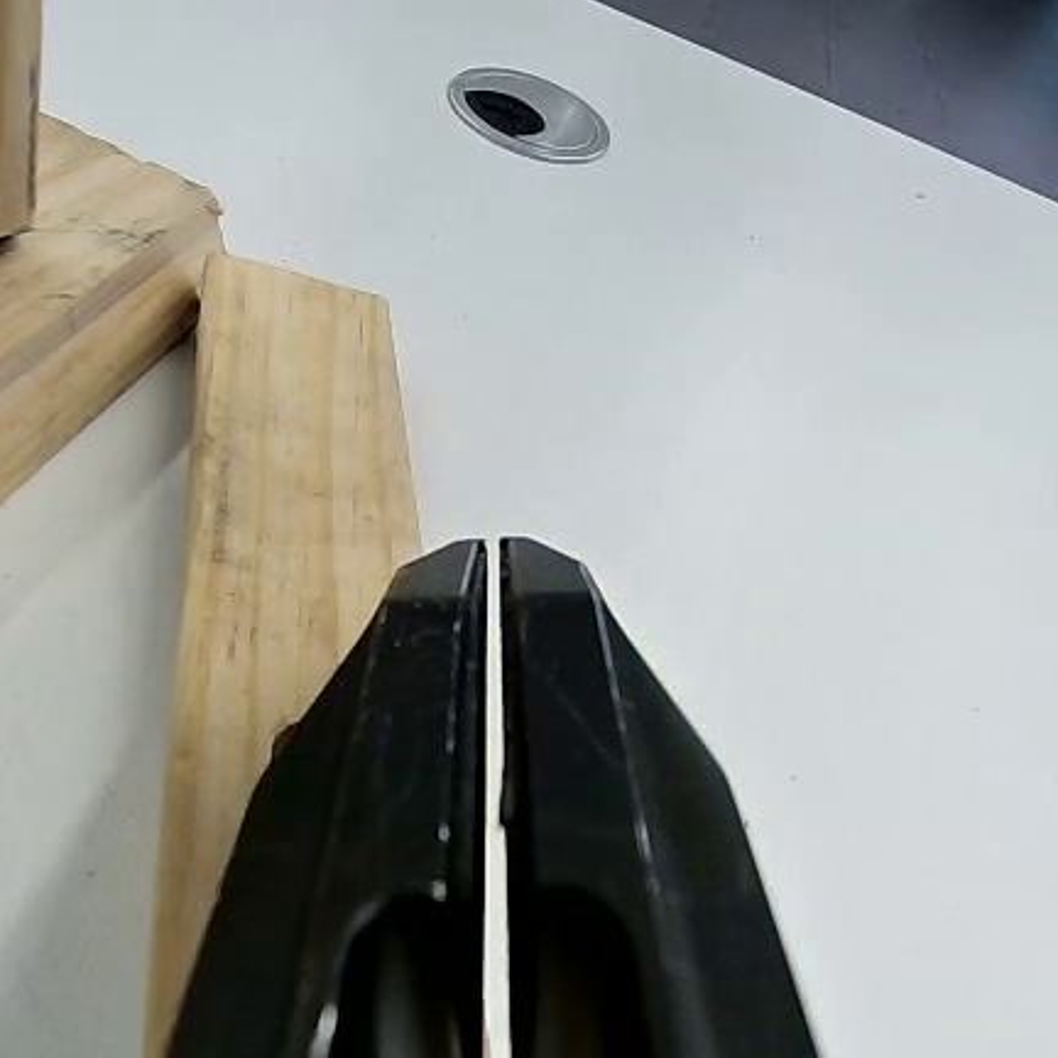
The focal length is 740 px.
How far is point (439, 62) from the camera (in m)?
0.325
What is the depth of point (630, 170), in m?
0.315
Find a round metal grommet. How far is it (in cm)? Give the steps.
Pixel: (530, 113)
Opposite edges: (450, 89), (608, 142)
Apparent size = sqrt((608 - 450)**2 + (142 - 89)**2) = 167 px
Real size ~ 7.1 cm
Distance from the camera = focal length * real size / apparent size = 740 * 7.1 / 167 = 31.5 cm
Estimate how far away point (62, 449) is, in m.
0.162
